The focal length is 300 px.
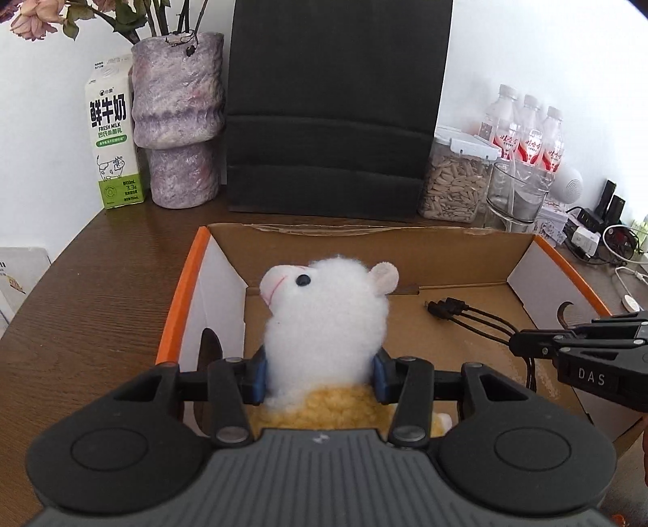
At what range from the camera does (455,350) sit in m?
0.23

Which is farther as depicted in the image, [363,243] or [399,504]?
[363,243]

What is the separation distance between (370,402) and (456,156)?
1.174 ft

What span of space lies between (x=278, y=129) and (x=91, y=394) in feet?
1.09

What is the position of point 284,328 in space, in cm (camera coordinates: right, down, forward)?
(-1.5, 2.3, 12.2)

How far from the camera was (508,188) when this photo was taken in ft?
1.18

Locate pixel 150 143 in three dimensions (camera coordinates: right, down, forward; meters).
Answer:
(-0.213, -0.159, 0.309)

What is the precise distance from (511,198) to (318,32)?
1.093ft

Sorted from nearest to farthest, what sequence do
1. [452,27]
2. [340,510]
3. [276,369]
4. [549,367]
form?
[340,510]
[276,369]
[549,367]
[452,27]

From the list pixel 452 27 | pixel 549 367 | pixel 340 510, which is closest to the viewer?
pixel 340 510

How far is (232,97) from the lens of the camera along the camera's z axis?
302 millimetres

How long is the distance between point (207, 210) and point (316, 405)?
1.153 ft

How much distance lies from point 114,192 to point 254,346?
351mm

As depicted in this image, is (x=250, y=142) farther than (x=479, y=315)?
Yes

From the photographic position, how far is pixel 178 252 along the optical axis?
1.006ft

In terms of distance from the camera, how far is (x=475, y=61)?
13.91 inches

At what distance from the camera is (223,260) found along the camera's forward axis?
225 mm

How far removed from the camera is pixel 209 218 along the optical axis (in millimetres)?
371

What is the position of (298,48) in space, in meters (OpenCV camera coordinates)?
(-0.026, -0.251, 0.274)

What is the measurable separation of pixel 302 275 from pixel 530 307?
0.847ft

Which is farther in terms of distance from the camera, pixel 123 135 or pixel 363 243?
pixel 123 135

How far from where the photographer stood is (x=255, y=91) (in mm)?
302

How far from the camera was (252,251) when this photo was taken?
228 millimetres
